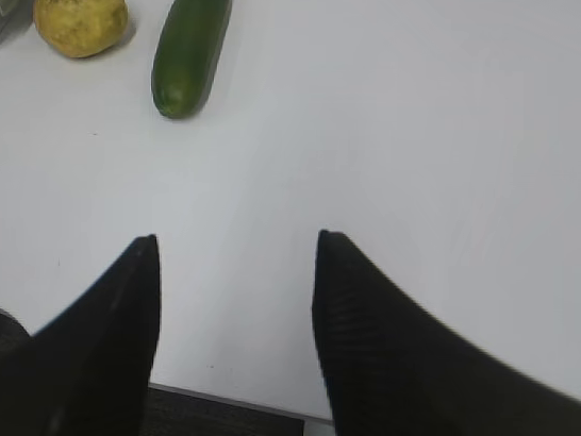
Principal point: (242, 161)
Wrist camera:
1. How far and in which direction is the pear from the gripper's fingertips? Give it as x, y, z in millimeters using camera axes x right, y up, z backward.
[-124, 144, -285]
2. hey, could you tell me where the cucumber is compared to the gripper's fingertips? i'd like x, y, z in millimeters, with the camera's axes being x right, y up, z backward.
[-39, 124, -294]
